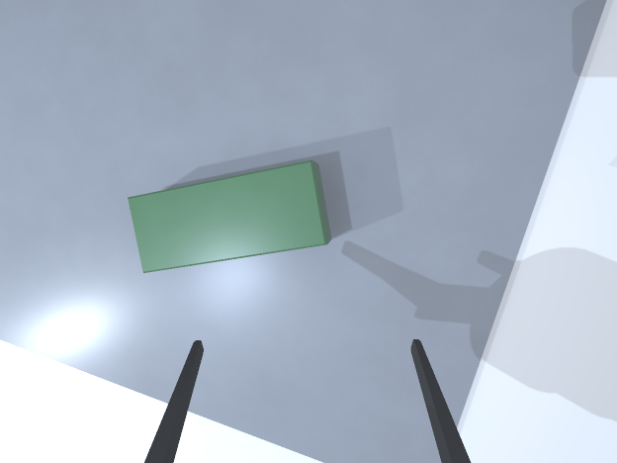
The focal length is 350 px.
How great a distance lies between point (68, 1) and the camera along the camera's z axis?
0.256 m

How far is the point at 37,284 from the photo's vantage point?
11.19 inches

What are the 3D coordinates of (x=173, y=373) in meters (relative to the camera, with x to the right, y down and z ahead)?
(-0.105, 0.110, 0.270)

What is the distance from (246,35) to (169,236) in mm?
146

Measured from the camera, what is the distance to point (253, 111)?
0.240 meters

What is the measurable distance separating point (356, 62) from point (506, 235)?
147mm

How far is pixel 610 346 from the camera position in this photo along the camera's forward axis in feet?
0.712

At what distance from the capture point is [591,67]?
8.06 inches

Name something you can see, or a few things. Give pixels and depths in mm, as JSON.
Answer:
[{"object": "block", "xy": [231, 218], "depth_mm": 218}]

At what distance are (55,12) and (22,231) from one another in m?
0.171

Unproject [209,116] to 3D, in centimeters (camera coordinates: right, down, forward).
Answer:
(-7.0, -8.2, 24.5)

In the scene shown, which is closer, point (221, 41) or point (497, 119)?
point (497, 119)

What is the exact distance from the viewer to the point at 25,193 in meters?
0.278

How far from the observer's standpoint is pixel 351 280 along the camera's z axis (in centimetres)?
23.9

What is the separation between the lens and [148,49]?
24.9 centimetres

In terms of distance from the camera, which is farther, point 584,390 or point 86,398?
point 86,398

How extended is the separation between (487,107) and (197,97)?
19.3cm
